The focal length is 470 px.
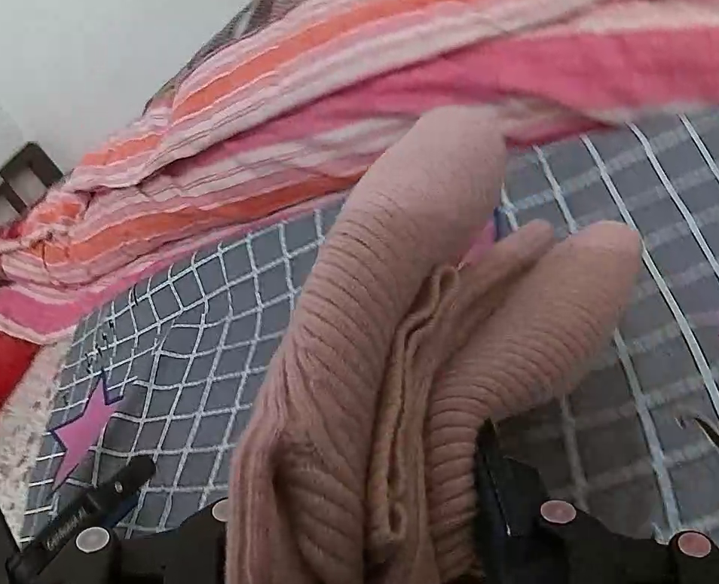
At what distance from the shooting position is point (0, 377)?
0.733 meters

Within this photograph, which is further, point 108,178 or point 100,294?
point 100,294

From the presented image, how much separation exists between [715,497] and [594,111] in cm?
31.5

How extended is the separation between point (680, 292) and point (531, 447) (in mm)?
140

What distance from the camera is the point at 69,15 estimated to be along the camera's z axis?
2.507ft

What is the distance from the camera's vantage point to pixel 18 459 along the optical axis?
51.3 centimetres

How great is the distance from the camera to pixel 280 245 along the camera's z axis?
18.25 inches

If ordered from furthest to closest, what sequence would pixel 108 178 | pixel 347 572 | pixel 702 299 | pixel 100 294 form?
pixel 100 294 → pixel 108 178 → pixel 702 299 → pixel 347 572

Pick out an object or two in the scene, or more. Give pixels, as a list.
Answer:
- folded dusty-pink ribbed knit garment (408, 365)

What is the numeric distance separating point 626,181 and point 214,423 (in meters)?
0.392

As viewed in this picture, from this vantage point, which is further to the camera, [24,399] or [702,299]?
[24,399]

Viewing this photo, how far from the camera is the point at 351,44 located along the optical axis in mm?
401

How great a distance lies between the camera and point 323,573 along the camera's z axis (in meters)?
0.075

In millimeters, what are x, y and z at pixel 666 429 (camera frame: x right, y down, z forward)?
(155, 69, 191)

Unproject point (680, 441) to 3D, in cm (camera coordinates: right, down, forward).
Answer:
(15.8, 7.4, 18.2)

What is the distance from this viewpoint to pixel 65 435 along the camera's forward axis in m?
0.485

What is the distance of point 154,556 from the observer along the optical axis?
0.226 ft

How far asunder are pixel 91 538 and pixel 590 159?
0.389 meters
